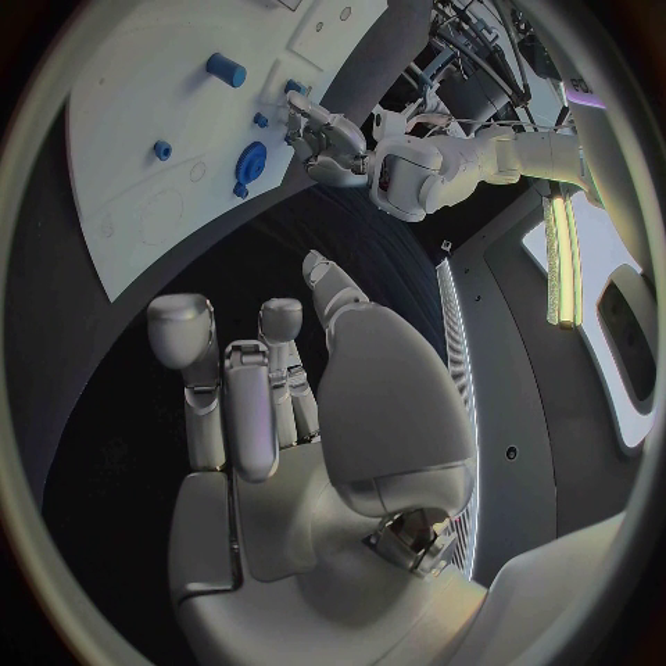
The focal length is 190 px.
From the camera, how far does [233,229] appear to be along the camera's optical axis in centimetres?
36.1

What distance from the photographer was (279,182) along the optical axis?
37.3cm

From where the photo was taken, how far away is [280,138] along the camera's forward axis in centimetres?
25.3

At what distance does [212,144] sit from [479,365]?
1773 mm

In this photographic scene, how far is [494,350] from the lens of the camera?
1158 millimetres

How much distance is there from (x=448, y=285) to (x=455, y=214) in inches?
34.48

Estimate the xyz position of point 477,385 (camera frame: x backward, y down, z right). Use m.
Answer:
(-1.143, 0.320, 1.154)

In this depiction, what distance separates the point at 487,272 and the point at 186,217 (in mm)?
2460

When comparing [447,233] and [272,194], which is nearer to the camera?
[272,194]

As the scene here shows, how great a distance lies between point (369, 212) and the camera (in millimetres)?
1652

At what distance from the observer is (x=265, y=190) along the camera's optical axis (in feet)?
1.140

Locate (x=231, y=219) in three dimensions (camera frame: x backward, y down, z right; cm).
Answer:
(-32.8, -18.7, -19.9)

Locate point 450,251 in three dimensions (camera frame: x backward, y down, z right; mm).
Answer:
(-2227, -924, 1737)

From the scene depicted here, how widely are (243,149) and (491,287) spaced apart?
7.245ft

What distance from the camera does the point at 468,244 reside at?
211.0 centimetres

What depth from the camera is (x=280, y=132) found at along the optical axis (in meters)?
0.240

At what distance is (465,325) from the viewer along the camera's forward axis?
1.542 m

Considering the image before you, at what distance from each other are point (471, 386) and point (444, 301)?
40.23 inches

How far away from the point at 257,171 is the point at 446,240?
9.040 ft
